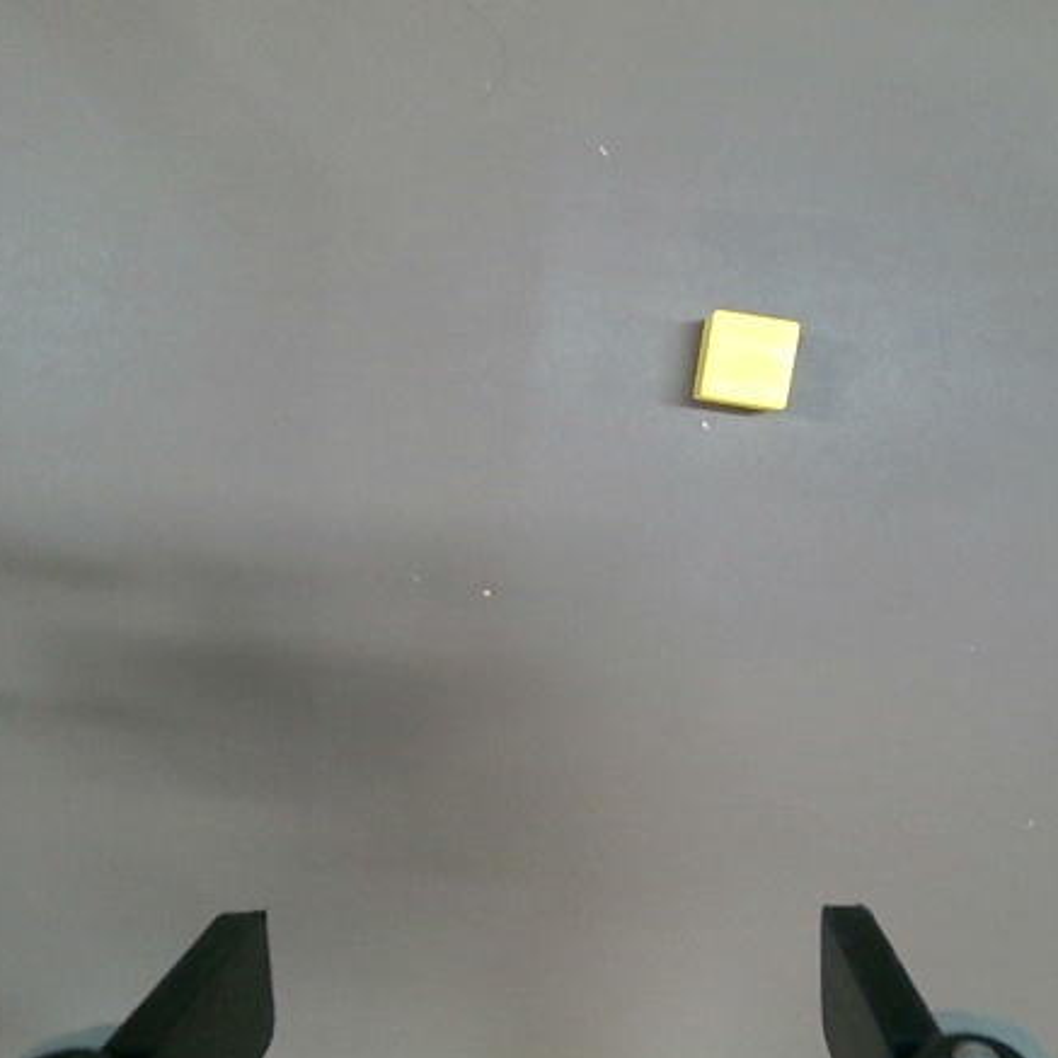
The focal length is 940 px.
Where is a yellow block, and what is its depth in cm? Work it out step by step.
Position in the image: (744, 349)
Edges: (739, 408), (753, 314)
Size in the image = sqrt((753 - 739)^2 + (408 - 314)^2) = 95 px
Real size: about 5.2 cm
Distance from the camera = focal length * real size / size in the image = 940 * 5.2 / 95 = 51.5 cm
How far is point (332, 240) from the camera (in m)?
0.56
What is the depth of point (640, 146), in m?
0.55
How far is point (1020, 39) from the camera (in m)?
0.54
